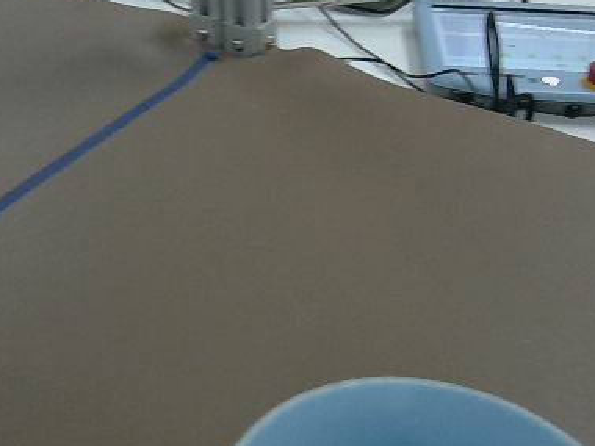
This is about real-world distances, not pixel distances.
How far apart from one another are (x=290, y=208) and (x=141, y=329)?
0.120 meters

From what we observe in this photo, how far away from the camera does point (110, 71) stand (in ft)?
1.860

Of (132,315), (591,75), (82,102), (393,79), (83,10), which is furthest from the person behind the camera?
(393,79)

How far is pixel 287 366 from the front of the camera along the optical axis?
345mm

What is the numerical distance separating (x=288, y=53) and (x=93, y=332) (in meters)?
0.312

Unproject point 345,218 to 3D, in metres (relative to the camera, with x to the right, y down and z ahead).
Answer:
(0.029, -0.003, 0.431)

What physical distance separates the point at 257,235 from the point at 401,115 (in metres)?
0.167

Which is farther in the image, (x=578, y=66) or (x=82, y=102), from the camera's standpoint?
(x=578, y=66)

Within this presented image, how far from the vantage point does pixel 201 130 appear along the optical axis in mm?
503

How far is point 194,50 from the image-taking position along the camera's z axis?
0.595 metres

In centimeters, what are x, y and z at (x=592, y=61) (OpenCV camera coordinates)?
(30.0, -16.4, 71.3)

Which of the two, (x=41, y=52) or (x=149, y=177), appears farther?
(x=41, y=52)

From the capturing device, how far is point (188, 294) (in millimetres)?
381

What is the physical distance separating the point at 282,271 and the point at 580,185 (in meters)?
0.209

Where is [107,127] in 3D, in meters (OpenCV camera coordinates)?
(-0.130, -0.066, 0.504)

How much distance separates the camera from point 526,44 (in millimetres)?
788

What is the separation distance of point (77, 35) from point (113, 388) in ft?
1.241

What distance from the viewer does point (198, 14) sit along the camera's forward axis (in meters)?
0.581

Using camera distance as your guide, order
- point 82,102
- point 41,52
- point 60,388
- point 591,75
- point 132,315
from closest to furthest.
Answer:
point 60,388, point 132,315, point 82,102, point 41,52, point 591,75

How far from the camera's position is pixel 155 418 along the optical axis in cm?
32.2

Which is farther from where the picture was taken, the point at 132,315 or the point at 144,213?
the point at 144,213

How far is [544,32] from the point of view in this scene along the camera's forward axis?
0.815m

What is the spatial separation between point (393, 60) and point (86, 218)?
471 mm
